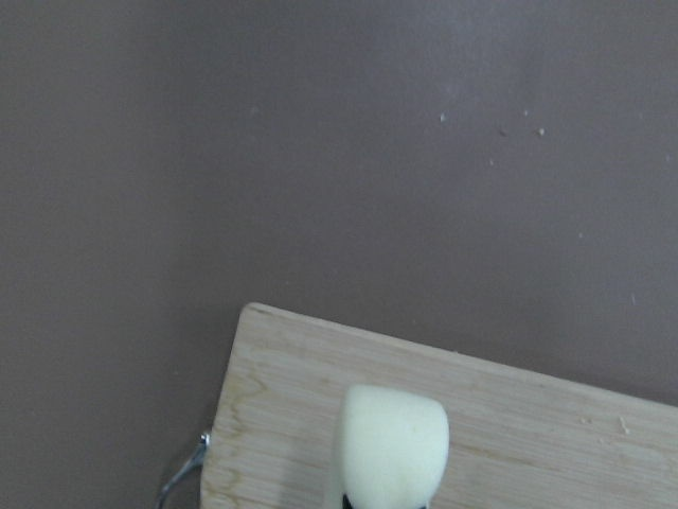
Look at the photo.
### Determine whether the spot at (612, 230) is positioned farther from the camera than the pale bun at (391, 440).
Yes.

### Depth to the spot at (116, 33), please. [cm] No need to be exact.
25 cm.

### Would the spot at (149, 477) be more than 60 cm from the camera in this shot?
No.

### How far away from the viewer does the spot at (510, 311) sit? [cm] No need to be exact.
25 cm.

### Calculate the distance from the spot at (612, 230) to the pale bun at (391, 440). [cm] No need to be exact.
17 cm.

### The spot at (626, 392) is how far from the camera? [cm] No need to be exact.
25 cm.

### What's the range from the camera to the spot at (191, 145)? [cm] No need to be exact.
25 cm.

